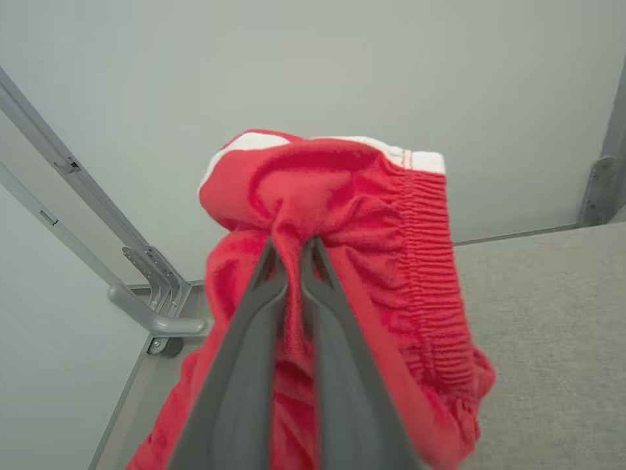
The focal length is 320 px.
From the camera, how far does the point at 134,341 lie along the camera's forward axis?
728 millimetres

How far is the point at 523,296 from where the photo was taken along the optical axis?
29.9 centimetres

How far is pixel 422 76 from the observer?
474mm

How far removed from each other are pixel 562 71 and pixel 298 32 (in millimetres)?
378

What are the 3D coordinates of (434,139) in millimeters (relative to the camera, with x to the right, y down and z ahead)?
(201, -159, 541)

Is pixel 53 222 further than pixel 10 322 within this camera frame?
Yes

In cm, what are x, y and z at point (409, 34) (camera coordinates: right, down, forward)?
(13.3, -27.6, 43.8)

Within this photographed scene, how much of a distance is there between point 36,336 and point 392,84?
2.394ft

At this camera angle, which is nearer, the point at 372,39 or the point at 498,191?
the point at 372,39

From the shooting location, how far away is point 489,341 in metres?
0.273

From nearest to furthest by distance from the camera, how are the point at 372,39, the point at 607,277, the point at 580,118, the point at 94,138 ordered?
the point at 607,277, the point at 372,39, the point at 580,118, the point at 94,138

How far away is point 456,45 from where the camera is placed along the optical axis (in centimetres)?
44.4

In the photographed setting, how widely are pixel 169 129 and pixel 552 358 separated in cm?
60.1

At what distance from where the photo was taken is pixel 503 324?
28.1 cm

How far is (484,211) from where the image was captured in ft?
2.098

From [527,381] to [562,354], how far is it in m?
0.036

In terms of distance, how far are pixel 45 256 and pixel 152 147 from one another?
11.15 inches

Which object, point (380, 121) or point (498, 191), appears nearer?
point (380, 121)

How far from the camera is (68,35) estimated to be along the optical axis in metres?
0.441

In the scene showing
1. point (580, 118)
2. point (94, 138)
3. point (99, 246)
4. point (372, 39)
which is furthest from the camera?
point (99, 246)

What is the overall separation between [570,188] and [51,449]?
1.029 m

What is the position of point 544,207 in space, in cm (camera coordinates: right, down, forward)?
(43.2, -5.2, 62.3)

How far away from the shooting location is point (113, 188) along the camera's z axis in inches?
25.53
